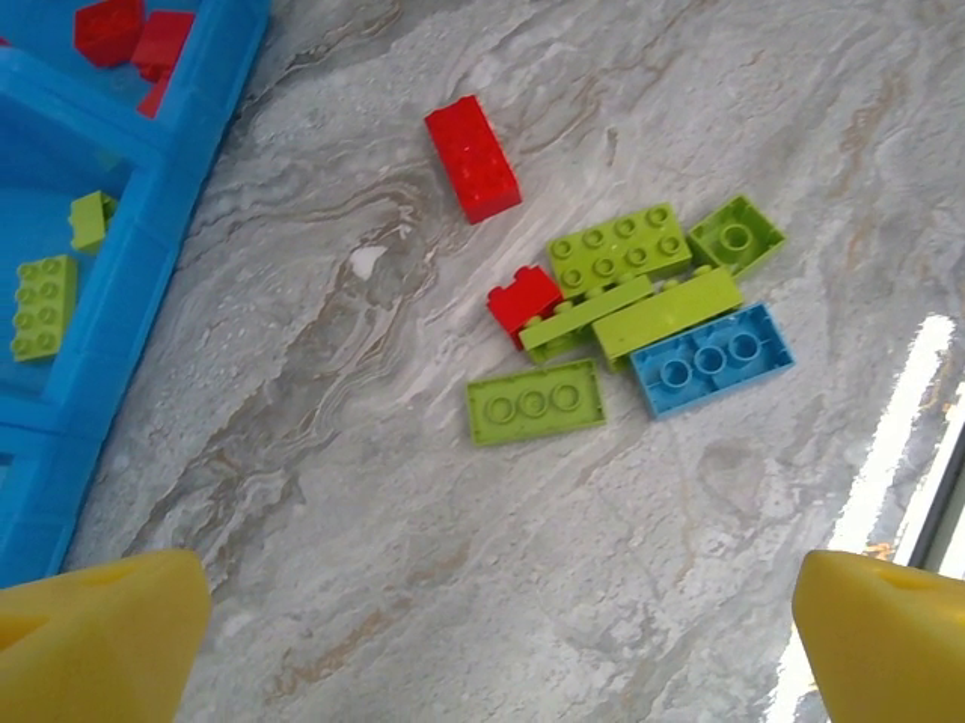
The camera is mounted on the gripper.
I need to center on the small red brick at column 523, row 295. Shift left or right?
Right.

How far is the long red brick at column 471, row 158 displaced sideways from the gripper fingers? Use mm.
14 mm left.

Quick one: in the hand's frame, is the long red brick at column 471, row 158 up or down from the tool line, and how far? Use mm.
34 mm up.

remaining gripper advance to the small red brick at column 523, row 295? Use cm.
Approximately 19.4 cm.

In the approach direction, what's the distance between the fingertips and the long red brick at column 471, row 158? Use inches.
Approximately 10.2 in.

